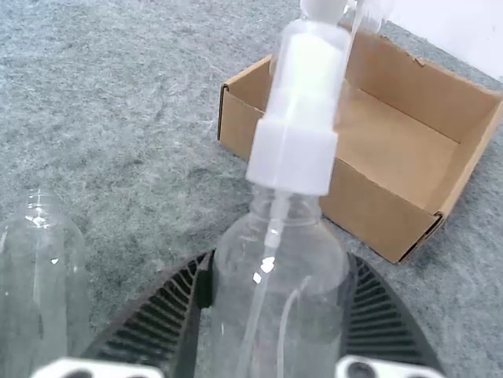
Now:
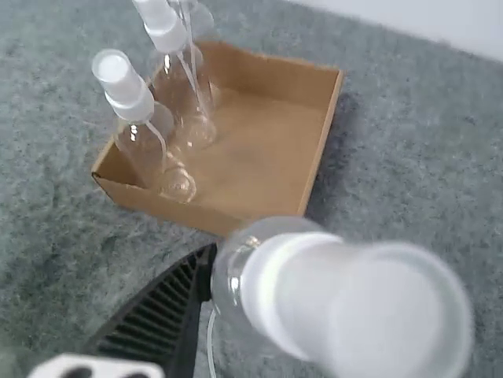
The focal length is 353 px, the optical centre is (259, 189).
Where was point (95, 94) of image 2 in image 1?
[228, 49]
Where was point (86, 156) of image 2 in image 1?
[203, 91]
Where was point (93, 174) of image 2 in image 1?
[224, 87]
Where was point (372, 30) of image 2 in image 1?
out of view
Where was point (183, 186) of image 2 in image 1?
hidden
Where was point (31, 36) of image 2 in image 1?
out of view
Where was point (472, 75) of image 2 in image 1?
out of view
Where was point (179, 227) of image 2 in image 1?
hidden
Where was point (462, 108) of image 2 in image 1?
out of view
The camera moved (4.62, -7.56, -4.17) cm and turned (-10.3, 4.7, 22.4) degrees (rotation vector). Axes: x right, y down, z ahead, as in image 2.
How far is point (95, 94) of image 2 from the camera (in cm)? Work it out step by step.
In image 1: (228, 49)
Lens distortion: small
Corrected for the turn = (228, 49) rotated by (10.3, -4.7, -22.4) degrees = (125, -1)
Shift in y = -1 - 94 = -95 px
Pixels from centre = -1 - 189 = -190 px
Depth = (focal length * move down - pixels from centre * move ahead) / shift = (353 * (-7.56) - (-190) * (-4.17)) / (-95) = (-2668.68 - 792.3) / (-95) = -3460.98 / (-95) = 36.4 cm
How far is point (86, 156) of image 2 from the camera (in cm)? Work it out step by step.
In image 1: (203, 91)
Lens distortion: small
Corrected for the turn = (203, 91) rotated by (10.3, -4.7, -22.4) degrees = (120, 55)
Shift in y = 55 - 156 = -101 px
Pixels from centre = 55 - 189 = -134 px
Depth = (focal length * move down - pixels from centre * move ahead) / shift = (353 * (-7.56) - (-134) * (-4.17)) / (-101) = (-2668.68 - 558.78) / (-101) = -3227.46 / (-101) = 32.0 cm
